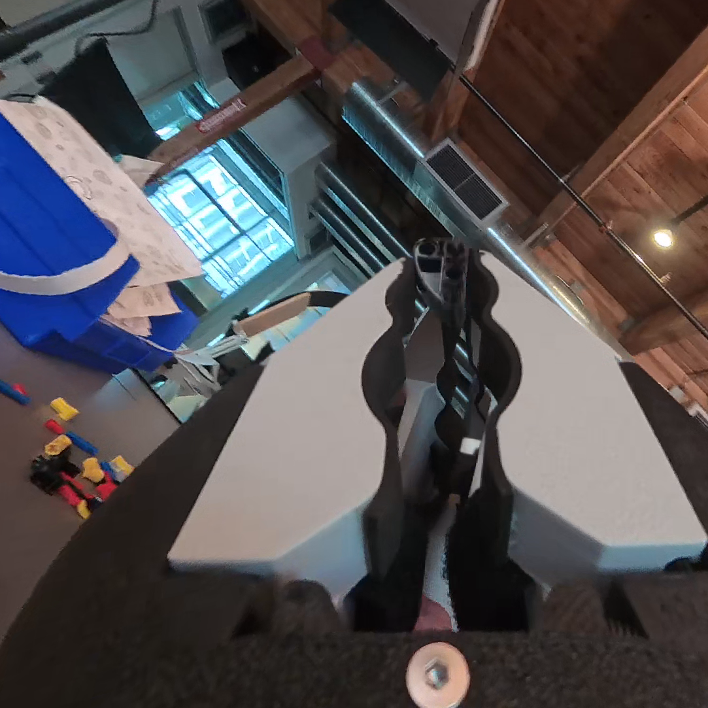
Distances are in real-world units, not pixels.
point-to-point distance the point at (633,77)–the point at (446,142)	1364 mm
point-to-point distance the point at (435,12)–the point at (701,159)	2818 mm
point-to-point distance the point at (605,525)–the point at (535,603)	124 mm
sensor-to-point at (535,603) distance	170 mm
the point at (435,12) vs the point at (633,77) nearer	the point at (435,12)
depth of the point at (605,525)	64 mm
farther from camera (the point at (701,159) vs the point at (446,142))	the point at (446,142)
